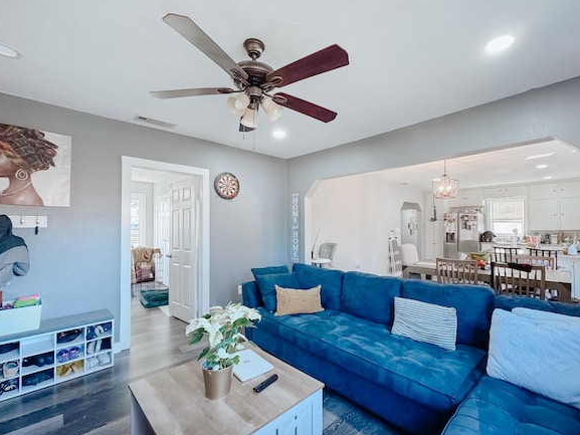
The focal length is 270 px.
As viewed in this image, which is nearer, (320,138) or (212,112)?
(212,112)

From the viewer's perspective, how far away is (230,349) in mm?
1448

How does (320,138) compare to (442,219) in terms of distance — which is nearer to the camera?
(320,138)

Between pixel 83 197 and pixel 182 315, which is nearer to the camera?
pixel 83 197

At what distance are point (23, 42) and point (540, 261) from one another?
5.35 meters

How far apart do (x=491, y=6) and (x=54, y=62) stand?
287cm

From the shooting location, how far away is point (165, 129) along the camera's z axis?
3.41 m

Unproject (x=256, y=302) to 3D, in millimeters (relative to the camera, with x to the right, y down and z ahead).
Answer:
(-380, 993, 3145)

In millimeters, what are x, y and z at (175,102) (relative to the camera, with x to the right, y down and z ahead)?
(-1098, -1101, 2661)

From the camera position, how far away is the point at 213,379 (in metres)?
1.40

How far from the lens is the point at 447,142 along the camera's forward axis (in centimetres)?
283

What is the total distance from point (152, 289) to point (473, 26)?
6.31 meters

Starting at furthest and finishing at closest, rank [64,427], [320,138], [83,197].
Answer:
[320,138] > [83,197] > [64,427]

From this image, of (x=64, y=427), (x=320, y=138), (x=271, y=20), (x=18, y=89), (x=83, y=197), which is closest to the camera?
(x=271, y=20)

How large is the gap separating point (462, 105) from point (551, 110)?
0.67 metres

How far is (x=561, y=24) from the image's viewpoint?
5.05 ft

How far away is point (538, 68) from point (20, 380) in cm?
479

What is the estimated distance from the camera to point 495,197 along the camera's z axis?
688 centimetres

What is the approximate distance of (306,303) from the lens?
2.87 m

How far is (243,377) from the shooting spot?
1.59m

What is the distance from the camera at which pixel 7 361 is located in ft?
7.34

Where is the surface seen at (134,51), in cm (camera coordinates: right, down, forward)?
(-106, -113, 190)

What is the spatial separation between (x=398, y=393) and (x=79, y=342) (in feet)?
9.16
